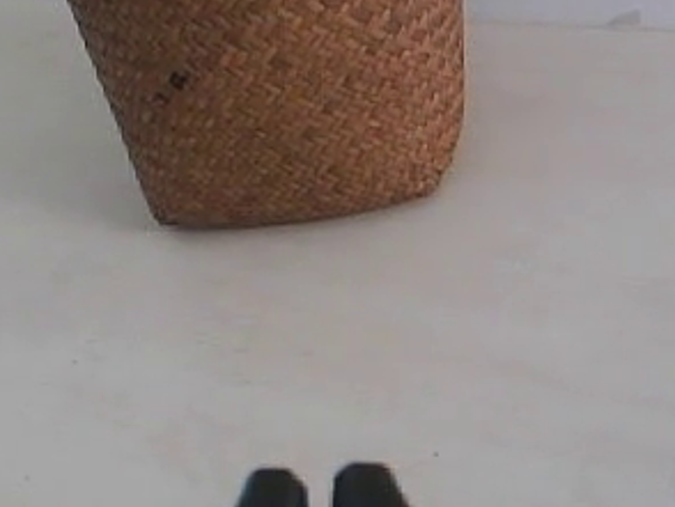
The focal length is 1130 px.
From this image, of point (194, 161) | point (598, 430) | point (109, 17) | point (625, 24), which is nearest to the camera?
point (598, 430)

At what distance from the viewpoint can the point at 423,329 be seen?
1.728ft

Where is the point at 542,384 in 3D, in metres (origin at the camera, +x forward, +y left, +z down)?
(0.485, -0.088, 0.056)

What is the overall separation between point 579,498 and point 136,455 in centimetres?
19.1

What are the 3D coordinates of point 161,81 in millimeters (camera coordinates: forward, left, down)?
(546, 85, -83)

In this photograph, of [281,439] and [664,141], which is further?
[664,141]

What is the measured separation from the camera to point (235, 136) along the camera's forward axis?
22.20 inches

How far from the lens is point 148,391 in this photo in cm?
53.0

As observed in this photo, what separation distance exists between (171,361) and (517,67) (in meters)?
0.298

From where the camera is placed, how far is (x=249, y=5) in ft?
1.680

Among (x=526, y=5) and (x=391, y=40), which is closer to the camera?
(x=391, y=40)

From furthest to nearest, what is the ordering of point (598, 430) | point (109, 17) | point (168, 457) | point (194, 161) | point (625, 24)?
point (625, 24) → point (194, 161) → point (109, 17) → point (168, 457) → point (598, 430)

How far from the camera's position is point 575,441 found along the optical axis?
45.7 cm

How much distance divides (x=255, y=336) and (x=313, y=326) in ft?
0.093

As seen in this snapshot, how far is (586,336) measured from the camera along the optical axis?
50.4cm

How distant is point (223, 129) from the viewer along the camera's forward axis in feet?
1.840

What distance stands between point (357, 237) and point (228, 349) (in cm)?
9.8

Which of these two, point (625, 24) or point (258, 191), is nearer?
point (258, 191)

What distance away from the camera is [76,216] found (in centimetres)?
66.1

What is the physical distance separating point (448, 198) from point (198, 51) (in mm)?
160

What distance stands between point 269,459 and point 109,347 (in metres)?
0.122

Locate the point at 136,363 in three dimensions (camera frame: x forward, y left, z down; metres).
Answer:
(0.546, 0.097, 0.053)

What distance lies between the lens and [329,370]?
51.7 centimetres
